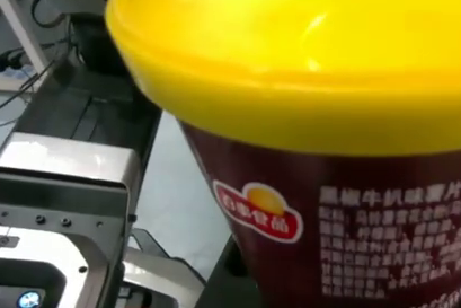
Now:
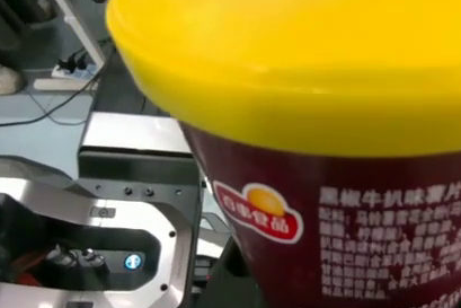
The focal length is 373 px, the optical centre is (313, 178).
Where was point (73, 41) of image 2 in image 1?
[9, 41]
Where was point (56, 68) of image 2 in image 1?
out of view
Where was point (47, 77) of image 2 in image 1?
out of view
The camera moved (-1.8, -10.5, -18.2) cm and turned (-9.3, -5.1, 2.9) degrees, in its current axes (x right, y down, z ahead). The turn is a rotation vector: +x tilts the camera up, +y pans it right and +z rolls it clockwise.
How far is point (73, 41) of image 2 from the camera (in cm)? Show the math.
Match in image 1: (9, 41)
Lens distortion: small
Corrected for the turn = (9, 41) rotated by (9.3, 5.1, -2.9) degrees = (34, -5)
Parallax in y = -5 - 41 = -46 px
Pixels from centre = -5 - 178 = -183 px
Depth = (focal length · move down - pixels from centre · move ahead) / parallax = (373 · (-10.5) - (-183) · (-18.2)) / (-46) = (-3916.5 - 3330.6) / (-46) = -7247.1 / (-46) = 157.5 cm
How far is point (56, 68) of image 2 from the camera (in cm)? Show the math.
Match in image 1: out of view, so can't triangulate
Estimated depth ≈ 147.1 cm
